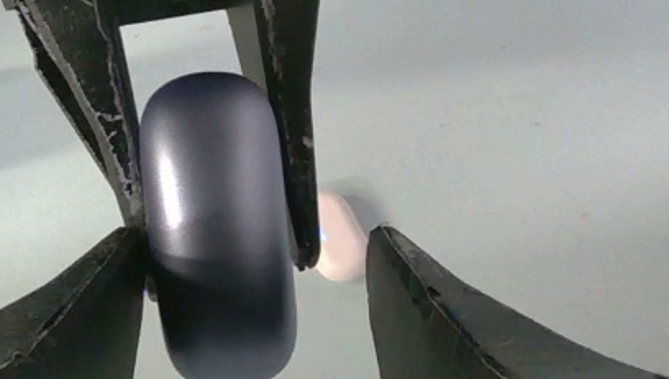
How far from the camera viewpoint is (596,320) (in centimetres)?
48.3

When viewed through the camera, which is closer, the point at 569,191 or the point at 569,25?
the point at 569,191

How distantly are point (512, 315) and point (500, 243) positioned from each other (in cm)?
41.6

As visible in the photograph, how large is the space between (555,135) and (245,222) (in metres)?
0.452

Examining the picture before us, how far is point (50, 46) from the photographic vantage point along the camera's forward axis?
134 millimetres

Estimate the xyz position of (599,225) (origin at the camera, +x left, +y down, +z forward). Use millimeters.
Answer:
(-181, 24, 510)

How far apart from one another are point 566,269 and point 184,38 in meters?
0.347

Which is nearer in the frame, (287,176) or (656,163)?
(287,176)

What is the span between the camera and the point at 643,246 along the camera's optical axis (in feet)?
1.650

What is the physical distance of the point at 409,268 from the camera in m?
0.117

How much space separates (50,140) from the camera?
0.547 m

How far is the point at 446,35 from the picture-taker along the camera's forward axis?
578mm

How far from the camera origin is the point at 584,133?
0.539m

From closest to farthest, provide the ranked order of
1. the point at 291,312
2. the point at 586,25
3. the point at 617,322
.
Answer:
the point at 291,312 < the point at 617,322 < the point at 586,25

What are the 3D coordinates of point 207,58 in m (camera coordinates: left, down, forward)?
(0.106, -0.109, 0.575)

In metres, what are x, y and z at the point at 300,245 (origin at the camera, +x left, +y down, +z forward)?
(0.008, 0.013, 0.163)

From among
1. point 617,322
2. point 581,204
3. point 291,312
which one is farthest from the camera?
point 581,204

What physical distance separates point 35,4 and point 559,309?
42.9 cm

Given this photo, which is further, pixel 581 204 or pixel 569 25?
pixel 569 25

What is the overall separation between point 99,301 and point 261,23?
0.067 meters

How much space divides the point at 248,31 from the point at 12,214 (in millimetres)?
441

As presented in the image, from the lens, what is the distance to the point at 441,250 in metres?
0.504

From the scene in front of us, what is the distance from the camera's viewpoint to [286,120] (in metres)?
0.149
